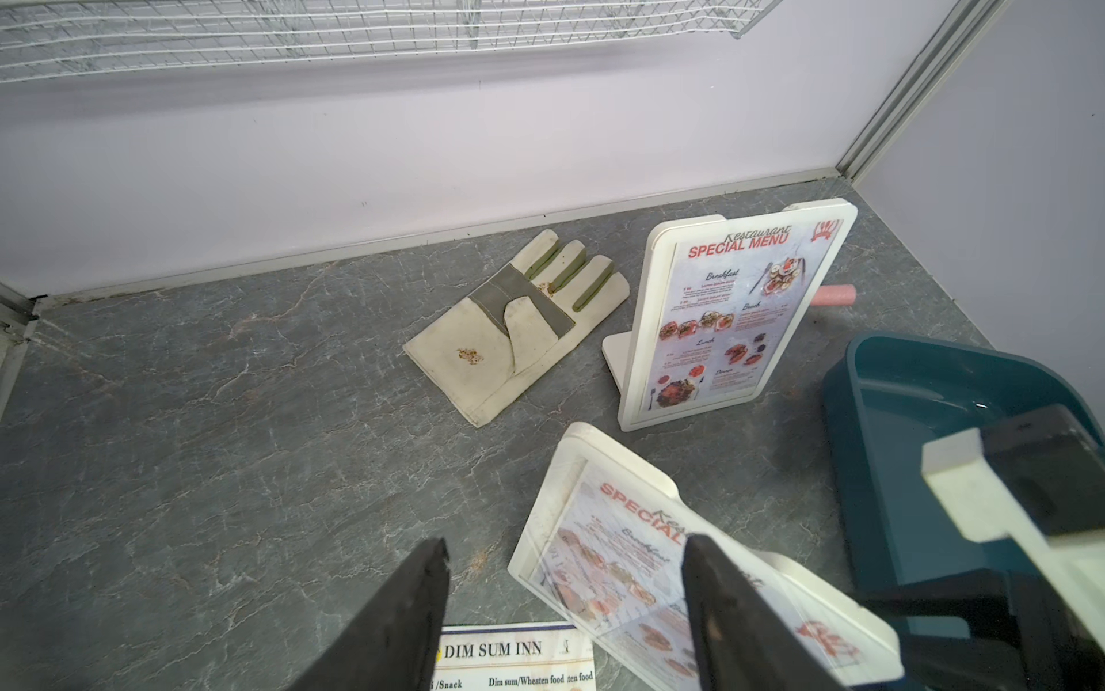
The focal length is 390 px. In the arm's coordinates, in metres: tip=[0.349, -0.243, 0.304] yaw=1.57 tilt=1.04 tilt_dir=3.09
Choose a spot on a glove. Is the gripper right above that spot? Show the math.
Glove: at (508, 332)
Spot straight below the gripper: (526, 593)
Offset right in the picture: about -0.031 m
Offset up in the picture: about 0.245 m
Picture right, in the arm's axes = (cos(yaw), sin(yaw)) = (cos(1.57), sin(1.57)) = (0.001, 1.000)
Picture up, in the arm's axes = (-sin(yaw), cos(yaw)) = (-1.000, 0.001)
Move = offset right * picture right + offset up * picture up = -0.031 * (0.001, 1.000) + 0.245 * (-1.000, 0.001) = (-0.245, -0.031) m
Goal = tip + move = (0.349, -0.243) + (-0.245, -0.031) = (0.104, -0.274) m
Length of the move = sqrt((-0.245)^2 + (-0.031)^2) = 0.247 m
Lined up (within 0.02 m)? 0.247 >= 0.02, so no
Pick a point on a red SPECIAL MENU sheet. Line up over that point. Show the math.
Red SPECIAL MENU sheet: at (742, 277)
Spot straight below the gripper: (526, 593)
Offset right in the picture: about 0.159 m
Offset up in the picture: about 0.198 m
Picture right, in the arm's axes = (cos(yaw), sin(yaw)) = (cos(1.57), sin(1.57)) = (0.001, 1.000)
Picture up, in the arm's axes = (-sin(yaw), cos(yaw)) = (-1.000, 0.001)
Move = offset right * picture right + offset up * picture up = 0.159 * (0.001, 1.000) + 0.198 * (-1.000, 0.001) = (-0.198, 0.159) m
Goal = tip + move = (0.349, -0.243) + (-0.198, 0.159) = (0.151, -0.084) m
Length of the move = sqrt((-0.198)^2 + 0.159^2) = 0.254 m
Lined up to begin with (within 0.02 m)? 0.254 >= 0.02, so no
